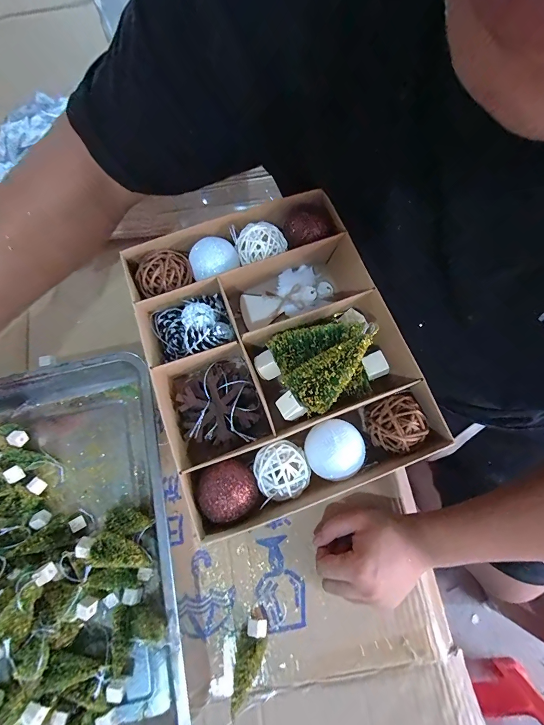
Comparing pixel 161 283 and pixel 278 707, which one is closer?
pixel 161 283

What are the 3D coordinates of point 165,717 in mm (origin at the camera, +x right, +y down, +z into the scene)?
(-112, 372, 343)

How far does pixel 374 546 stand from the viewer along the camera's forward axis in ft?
1.125

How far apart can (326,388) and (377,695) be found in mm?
390

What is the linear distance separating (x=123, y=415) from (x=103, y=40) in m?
0.925

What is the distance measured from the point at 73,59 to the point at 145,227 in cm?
65.2

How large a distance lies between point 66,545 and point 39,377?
0.685ft

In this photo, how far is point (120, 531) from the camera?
372mm

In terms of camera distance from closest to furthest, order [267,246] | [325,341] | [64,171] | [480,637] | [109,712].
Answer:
1. [325,341]
2. [267,246]
3. [64,171]
4. [109,712]
5. [480,637]

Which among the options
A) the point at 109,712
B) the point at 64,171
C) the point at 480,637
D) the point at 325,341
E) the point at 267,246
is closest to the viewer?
the point at 325,341

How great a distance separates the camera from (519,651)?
0.973 meters

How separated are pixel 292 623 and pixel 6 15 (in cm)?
116.3

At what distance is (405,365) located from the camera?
222mm

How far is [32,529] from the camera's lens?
1.286 ft

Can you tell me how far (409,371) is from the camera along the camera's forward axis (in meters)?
0.220

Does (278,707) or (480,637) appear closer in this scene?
(278,707)

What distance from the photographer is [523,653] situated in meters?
0.969

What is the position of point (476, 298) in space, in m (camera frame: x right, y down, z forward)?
(0.165, -0.052, 0.265)

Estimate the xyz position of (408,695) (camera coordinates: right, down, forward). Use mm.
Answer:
(148, 362, 356)

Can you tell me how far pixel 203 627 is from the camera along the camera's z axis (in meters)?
0.382

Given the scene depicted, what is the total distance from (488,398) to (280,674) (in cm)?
37.7

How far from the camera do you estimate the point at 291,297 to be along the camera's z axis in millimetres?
259
